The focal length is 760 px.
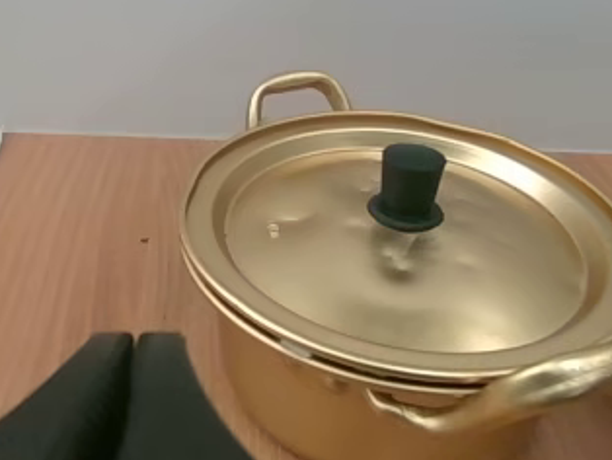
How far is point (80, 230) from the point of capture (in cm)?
39.2

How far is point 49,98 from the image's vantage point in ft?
1.519

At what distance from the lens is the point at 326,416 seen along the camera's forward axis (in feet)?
0.844

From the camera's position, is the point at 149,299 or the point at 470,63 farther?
the point at 470,63

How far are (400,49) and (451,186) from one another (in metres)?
0.176

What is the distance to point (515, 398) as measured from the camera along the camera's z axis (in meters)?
0.211

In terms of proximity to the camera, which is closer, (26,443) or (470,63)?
(26,443)

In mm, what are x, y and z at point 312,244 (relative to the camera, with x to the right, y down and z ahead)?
(2, 5, 275)

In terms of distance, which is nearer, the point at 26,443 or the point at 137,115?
the point at 26,443

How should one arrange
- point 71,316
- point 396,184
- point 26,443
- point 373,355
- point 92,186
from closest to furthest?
1. point 26,443
2. point 373,355
3. point 396,184
4. point 71,316
5. point 92,186

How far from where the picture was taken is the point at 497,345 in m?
0.242

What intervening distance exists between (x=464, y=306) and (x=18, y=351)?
185 mm

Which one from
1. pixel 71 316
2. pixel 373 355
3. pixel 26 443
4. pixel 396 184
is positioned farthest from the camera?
pixel 71 316

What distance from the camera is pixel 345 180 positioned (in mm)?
312

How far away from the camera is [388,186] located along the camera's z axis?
10.96 inches

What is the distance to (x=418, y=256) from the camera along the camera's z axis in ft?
0.883

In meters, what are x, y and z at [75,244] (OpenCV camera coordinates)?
(-0.119, 0.008, 0.382)

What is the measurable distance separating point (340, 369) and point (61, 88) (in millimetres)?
312

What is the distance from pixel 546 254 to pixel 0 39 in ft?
1.100

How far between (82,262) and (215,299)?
0.476ft

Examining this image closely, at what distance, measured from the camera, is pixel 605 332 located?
246 mm

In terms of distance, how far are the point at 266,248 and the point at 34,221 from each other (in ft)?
0.580

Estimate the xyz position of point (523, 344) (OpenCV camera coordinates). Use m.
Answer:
(0.066, 0.035, 0.244)
